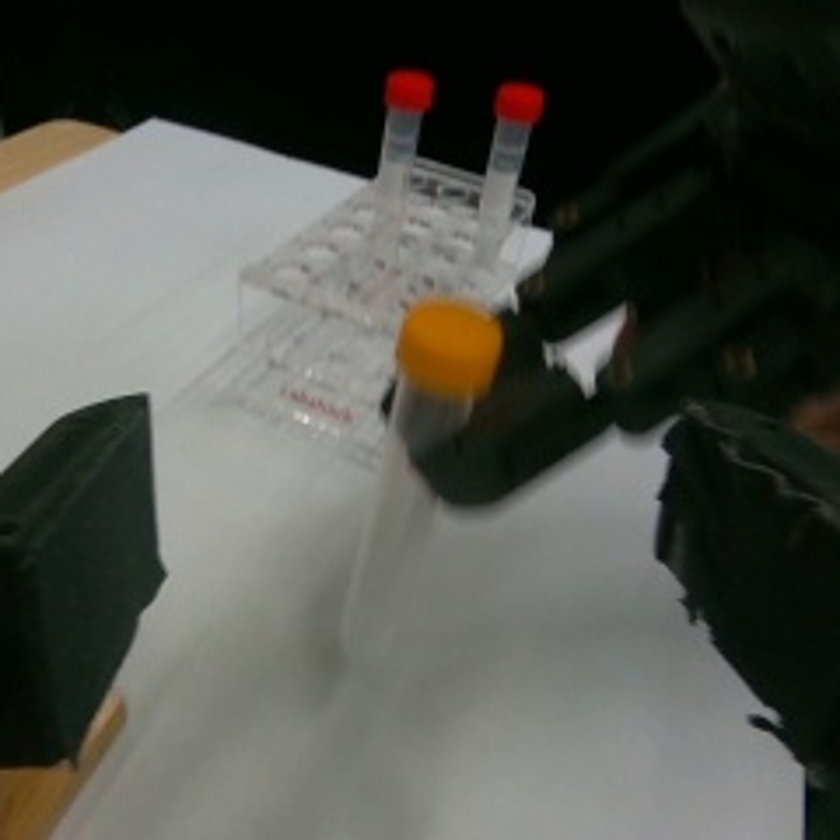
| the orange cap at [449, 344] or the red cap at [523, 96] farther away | the red cap |
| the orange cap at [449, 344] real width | 19 mm |
